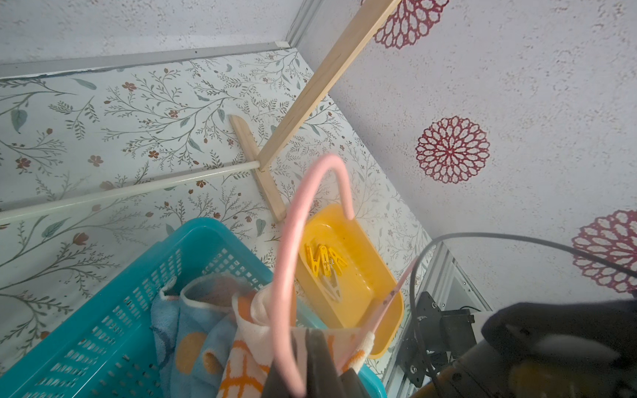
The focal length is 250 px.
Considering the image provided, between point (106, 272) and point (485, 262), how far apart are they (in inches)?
34.67

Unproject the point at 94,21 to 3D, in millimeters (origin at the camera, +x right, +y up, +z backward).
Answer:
(-349, 259, -376)

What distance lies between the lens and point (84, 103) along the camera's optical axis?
0.352 meters

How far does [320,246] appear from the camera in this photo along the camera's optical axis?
1.615ft

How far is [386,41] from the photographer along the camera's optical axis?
663 millimetres

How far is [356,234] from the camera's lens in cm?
51.9

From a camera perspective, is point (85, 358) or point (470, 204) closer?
point (85, 358)

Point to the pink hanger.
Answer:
[289,252]

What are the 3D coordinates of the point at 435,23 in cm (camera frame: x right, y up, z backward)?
(27.0, 37.9, -59.1)

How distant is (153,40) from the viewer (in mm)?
466

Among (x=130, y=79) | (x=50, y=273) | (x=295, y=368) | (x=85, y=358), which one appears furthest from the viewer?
(x=130, y=79)

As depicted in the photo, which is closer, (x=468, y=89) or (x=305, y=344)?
(x=305, y=344)

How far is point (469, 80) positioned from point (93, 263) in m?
0.774

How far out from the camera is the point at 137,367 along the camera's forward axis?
0.277 metres

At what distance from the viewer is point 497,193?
659mm

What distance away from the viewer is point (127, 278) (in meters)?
0.230

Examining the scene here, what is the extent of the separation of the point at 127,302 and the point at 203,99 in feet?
1.189

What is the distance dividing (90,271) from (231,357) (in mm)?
200
